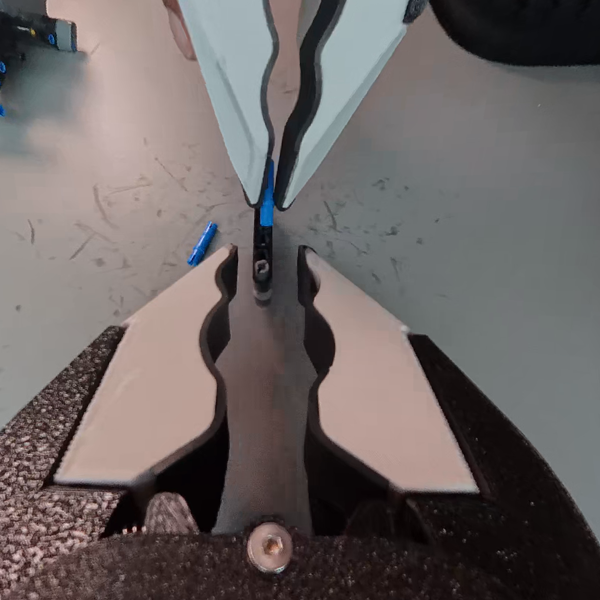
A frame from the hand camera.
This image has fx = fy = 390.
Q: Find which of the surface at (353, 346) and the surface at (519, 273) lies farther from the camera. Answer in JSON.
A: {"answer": "surface at (519, 273)"}
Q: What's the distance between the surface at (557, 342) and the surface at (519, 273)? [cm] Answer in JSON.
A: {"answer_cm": 3.6}
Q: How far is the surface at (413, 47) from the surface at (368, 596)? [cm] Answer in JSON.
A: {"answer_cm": 29.2}
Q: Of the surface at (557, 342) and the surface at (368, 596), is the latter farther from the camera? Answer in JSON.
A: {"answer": false}
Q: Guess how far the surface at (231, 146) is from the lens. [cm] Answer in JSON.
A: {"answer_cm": 12.3}
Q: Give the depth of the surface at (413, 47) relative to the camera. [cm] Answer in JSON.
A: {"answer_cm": 25.5}
